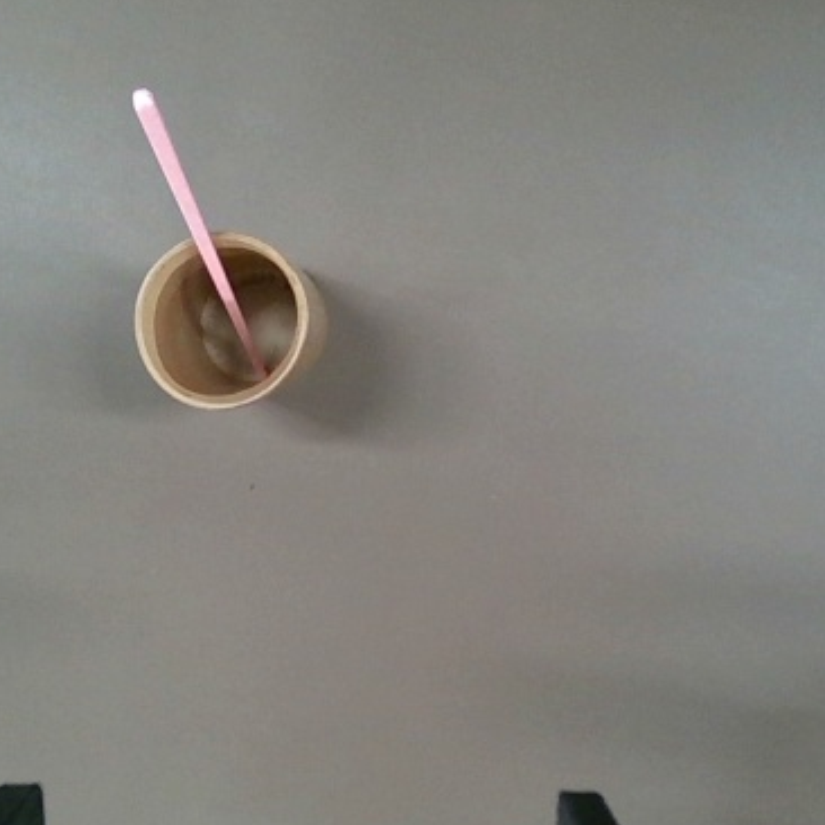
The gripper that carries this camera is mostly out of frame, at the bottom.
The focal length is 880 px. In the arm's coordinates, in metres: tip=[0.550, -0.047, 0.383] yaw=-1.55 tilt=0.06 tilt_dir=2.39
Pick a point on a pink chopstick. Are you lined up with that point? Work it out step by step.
Pink chopstick: at (147, 111)
Where the gripper would land: (368, 489)
Gap right in the picture ≈ -0.075 m
Gap up in the picture ≈ 0.176 m
Picture right, in the arm's axes = (cos(yaw), sin(yaw)) = (cos(-1.55), sin(-1.55)) = (0.021, -1.000)
Picture up, in the arm's axes = (-sin(yaw), cos(yaw)) = (1.000, 0.021)
Move = gap right × picture right + gap up × picture up = -0.075 × (0.021, -1.000) + 0.176 × (1.000, 0.021) = (0.174, 0.079) m
Goal = tip + move = (0.550, -0.047) + (0.174, 0.079) = (0.724, 0.032) m
Distance to move = √(0.174² + 0.079²) = 0.191 m
Lined up (within 0.02 m)? 0.191 ≥ 0.02, so no
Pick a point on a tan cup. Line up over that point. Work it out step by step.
Tan cup: at (183, 325)
Where the gripper would land: (368, 489)
Gap right in the picture ≈ -0.097 m
Gap up in the picture ≈ 0.101 m
Picture right, in the arm's axes = (cos(yaw), sin(yaw)) = (cos(-1.55), sin(-1.55)) = (0.021, -1.000)
Picture up, in the arm's axes = (-sin(yaw), cos(yaw)) = (1.000, 0.021)
Move = gap right × picture right + gap up × picture up = -0.097 × (0.021, -1.000) + 0.101 × (1.000, 0.021) = (0.099, 0.099) m
Goal = tip + move = (0.550, -0.047) + (0.099, 0.099) = (0.649, 0.052) m
Distance to move = √(0.099² + 0.099²) = 0.140 m
Lined up already (within 0.02 m)? 0.140 ≥ 0.02, so no
